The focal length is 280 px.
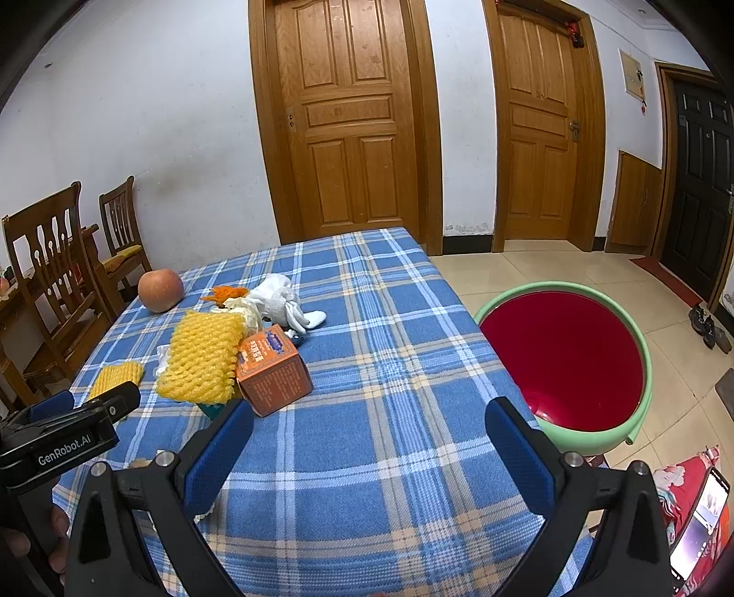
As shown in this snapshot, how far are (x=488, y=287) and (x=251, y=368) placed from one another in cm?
140.6

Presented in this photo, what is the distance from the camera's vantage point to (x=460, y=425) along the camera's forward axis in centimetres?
17.8

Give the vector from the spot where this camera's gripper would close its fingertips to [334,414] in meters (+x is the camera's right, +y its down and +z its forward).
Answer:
(-0.026, 0.033, 0.070)

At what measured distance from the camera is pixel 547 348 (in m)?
0.383

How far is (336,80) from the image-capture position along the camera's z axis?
1.237 m

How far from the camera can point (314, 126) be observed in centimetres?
141.8

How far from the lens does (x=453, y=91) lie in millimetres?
1113

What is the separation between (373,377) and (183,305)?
0.322 meters

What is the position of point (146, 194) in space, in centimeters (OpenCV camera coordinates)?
(-143.7, -80.9, 127.3)

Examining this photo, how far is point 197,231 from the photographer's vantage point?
1.498 meters

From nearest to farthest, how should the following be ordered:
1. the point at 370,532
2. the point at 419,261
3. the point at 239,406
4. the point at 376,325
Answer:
the point at 239,406
the point at 370,532
the point at 376,325
the point at 419,261

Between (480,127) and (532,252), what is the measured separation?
0.930 m

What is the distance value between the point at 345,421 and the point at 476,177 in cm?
166.8

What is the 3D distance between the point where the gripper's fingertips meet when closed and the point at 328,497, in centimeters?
7.8

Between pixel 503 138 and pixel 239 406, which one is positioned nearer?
pixel 239 406

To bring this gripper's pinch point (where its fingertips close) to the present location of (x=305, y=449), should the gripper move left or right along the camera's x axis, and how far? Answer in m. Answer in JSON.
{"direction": "left", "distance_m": 0.044}

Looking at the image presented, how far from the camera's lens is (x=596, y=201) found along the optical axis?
57.77 inches

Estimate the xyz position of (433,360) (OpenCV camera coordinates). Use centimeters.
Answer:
(5.5, 3.5, 23.2)

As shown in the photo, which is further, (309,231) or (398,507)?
(309,231)

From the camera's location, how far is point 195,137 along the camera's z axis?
1.148 m

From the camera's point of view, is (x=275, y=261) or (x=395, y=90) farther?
(x=395, y=90)

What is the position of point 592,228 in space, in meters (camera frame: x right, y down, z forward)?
(1.758, -0.716, 1.598)

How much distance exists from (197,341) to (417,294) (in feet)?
0.757

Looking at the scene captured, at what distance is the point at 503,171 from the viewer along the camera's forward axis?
140.3cm

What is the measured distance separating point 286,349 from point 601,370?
1.376 ft

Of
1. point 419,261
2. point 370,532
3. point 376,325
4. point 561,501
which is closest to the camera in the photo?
point 561,501

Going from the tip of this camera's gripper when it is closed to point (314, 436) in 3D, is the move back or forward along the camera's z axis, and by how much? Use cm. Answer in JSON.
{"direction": "forward", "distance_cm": 5.5}
